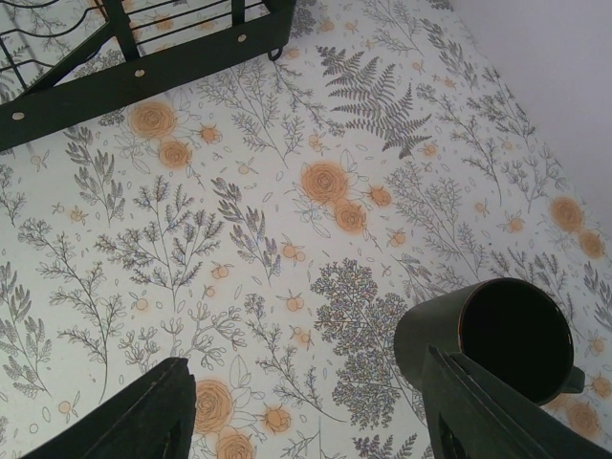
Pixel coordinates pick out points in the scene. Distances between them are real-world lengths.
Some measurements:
**Question:** How far from the spot at pixel (58, 35) is the spot at pixel (298, 305)?
**Answer:** 34.7 cm

**Question:** How far from the rack near (94, 86) is the black cup near (499, 338)?
**Answer:** 37.7 cm

**Question:** How far from the spot at pixel (557, 279) is the spot at pixel (14, 365)?
**Answer:** 48.3 cm

**Question:** How far from the spot at pixel (524, 328) is the spot at pixel (376, 318)?
**Answer:** 11.8 cm

**Question:** From the camera, how far is the rack near (94, 86)?
**Answer:** 32.6 cm

**Question:** What's the depth to the spot at pixel (440, 360)?
**Answer:** 9.3 cm

